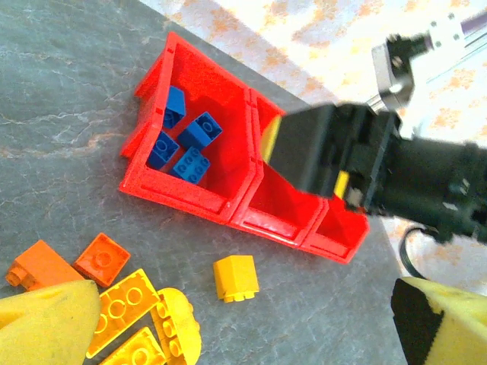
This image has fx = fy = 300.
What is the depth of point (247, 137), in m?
0.34
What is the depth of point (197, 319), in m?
0.28
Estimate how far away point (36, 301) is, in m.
0.08
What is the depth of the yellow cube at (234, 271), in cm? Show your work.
True size: about 4.9 cm
Opposite edges: (232, 255), (239, 300)
Size in the image = sqrt((239 - 232)^2 + (300 - 255)^2) = 46 px
Depth = focal length * true size / size in the image = 300 * 4.9 / 46 = 32.0 cm
